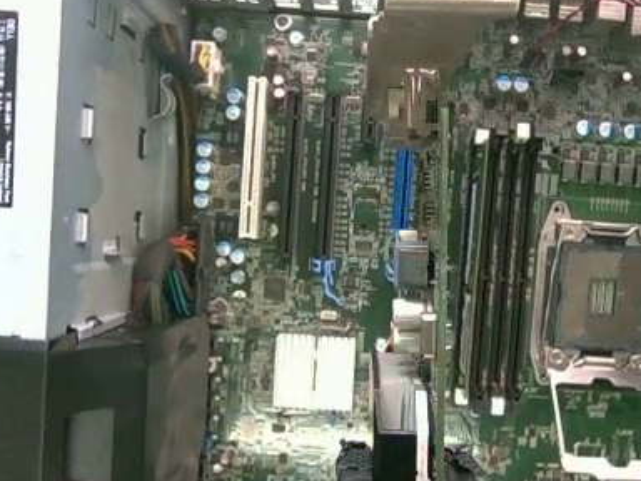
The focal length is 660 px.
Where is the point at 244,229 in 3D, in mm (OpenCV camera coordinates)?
(-40, -6, 354)

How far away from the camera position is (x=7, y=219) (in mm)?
227

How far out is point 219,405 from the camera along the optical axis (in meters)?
0.37

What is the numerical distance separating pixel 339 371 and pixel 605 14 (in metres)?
0.23

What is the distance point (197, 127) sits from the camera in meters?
0.37

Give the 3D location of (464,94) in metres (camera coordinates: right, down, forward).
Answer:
(0.080, -0.080, 0.359)

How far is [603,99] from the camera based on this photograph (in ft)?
1.16

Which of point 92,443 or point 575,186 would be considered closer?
point 92,443

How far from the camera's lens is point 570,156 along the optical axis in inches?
13.96

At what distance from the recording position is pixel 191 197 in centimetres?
36.4

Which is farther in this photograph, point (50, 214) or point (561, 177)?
point (561, 177)

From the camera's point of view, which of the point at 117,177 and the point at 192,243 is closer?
the point at 117,177

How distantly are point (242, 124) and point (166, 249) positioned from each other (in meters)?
0.09

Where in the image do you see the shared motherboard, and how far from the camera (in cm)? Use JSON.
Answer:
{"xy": [623, 184], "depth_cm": 35.2}

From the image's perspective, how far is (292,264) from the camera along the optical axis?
0.36 meters

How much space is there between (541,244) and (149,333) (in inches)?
8.34

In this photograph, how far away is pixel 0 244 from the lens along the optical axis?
227 millimetres

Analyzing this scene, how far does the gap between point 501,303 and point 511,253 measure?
2.8 cm
